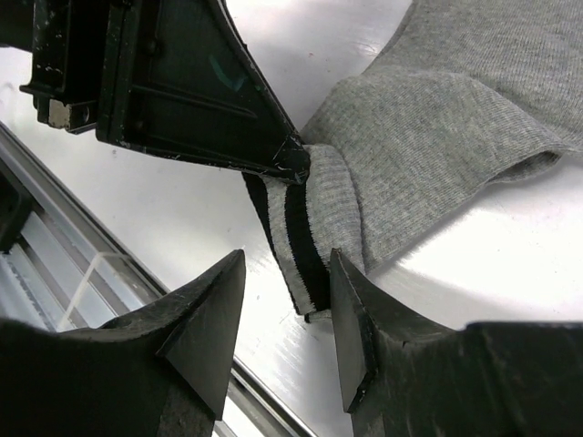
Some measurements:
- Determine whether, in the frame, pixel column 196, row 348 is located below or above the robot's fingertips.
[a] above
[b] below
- [b] below
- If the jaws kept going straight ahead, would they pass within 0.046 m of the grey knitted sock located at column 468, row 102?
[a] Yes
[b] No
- [b] No
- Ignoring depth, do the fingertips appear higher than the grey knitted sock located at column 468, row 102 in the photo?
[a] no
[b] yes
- [a] no
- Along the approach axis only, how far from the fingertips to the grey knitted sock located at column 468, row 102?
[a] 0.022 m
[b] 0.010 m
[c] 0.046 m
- [c] 0.046 m
